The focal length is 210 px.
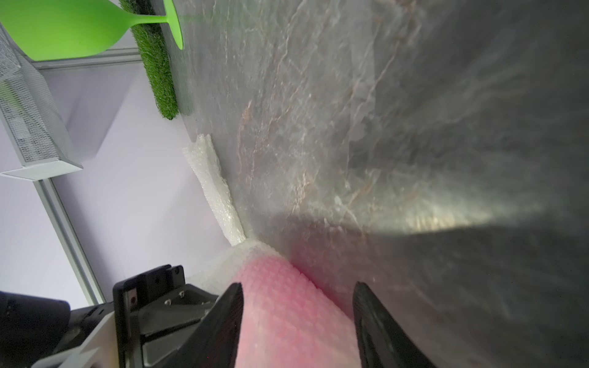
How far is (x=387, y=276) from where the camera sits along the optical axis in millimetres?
107

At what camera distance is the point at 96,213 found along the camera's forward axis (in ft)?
2.012

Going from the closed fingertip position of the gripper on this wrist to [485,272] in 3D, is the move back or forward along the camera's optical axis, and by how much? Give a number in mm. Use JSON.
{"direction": "back", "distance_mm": 27}

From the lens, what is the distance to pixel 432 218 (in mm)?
77

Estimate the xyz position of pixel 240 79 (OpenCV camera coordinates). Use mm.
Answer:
(-48, -80, 179)

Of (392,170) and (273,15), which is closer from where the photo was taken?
(392,170)

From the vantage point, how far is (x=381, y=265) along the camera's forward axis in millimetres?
108

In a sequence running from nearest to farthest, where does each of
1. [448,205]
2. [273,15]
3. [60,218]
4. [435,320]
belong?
[448,205], [435,320], [273,15], [60,218]

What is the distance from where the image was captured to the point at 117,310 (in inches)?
7.48

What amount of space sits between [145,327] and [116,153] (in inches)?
25.96

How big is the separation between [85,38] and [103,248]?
0.595 meters

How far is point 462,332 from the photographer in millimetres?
82

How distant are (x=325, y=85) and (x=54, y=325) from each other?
296 millimetres

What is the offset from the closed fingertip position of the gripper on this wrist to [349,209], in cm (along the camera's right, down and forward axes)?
(2.9, -3.5, 2.0)

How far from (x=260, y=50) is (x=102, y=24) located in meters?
0.271

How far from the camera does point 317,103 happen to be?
10.8 cm

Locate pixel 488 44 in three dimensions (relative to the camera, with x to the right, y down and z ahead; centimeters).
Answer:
(4.7, -3.1, 5.0)

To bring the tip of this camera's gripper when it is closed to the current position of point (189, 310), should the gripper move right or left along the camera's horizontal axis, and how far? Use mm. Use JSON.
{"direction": "left", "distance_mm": 102}

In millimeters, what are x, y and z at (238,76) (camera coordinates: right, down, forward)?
(-50, -84, 181)

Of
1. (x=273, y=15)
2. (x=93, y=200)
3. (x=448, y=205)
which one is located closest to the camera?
(x=448, y=205)

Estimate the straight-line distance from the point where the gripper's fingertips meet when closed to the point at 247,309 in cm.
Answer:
10.4

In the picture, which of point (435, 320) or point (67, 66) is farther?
point (67, 66)

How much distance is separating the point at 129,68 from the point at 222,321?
890 millimetres

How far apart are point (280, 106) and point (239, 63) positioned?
0.064 metres

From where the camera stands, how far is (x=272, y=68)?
0.132 meters

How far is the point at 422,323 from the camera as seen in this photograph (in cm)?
9.9
